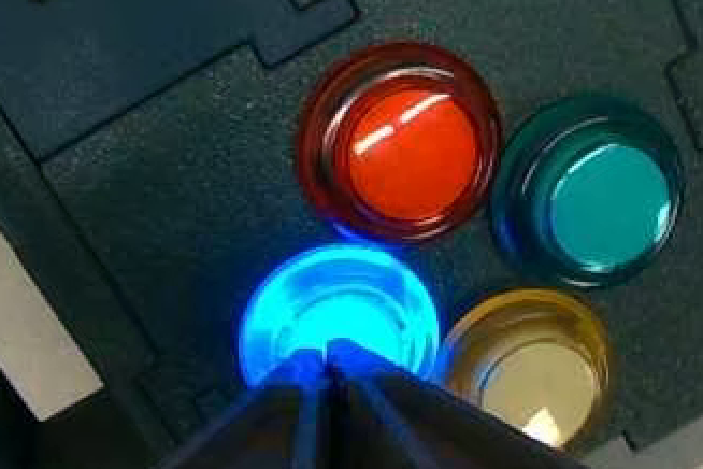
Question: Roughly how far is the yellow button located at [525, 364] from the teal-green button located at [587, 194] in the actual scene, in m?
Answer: 0.030 m

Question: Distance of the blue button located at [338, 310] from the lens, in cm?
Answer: 14.6 cm

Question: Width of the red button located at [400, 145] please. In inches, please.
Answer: 1.2 in

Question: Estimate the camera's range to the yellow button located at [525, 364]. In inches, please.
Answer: 6.1 in

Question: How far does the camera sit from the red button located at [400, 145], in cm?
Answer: 14.0 cm

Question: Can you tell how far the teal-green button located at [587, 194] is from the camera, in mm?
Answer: 146 mm

